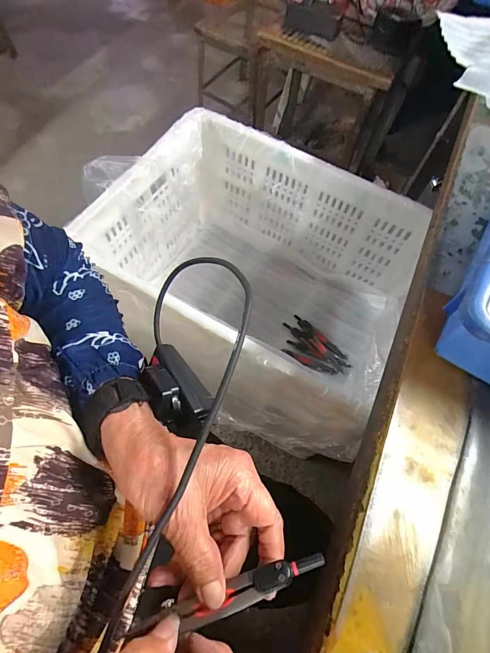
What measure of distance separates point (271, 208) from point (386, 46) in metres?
0.562

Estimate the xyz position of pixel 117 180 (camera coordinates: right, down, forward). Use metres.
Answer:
(-0.182, -0.208, 0.498)

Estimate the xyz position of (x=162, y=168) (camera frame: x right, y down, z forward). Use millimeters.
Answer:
(-130, -248, 550)

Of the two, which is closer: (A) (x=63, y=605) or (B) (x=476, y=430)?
(A) (x=63, y=605)

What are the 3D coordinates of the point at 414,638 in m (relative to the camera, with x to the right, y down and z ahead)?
(0.102, 0.189, 0.211)

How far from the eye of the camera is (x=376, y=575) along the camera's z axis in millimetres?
225

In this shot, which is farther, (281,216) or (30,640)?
(281,216)

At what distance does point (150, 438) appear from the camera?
225mm

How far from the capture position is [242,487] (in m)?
0.222

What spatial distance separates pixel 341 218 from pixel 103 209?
38.5cm

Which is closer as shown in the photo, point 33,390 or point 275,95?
point 33,390

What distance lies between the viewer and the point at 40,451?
0.720 feet

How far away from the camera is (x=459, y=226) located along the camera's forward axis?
0.362 metres

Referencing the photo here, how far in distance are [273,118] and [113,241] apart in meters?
1.056

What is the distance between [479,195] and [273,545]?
402 mm

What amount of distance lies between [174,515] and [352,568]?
0.121 m

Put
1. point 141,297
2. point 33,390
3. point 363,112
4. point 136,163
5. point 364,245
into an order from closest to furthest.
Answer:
point 33,390 → point 141,297 → point 136,163 → point 364,245 → point 363,112

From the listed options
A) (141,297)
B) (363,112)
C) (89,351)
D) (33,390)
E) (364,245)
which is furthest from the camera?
(363,112)

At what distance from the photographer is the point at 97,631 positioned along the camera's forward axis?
27.4 cm

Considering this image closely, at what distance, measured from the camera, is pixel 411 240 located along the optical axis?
0.571 m

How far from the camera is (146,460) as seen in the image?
214 mm

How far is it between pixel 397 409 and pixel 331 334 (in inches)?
16.80

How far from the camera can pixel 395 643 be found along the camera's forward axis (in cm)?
21.1
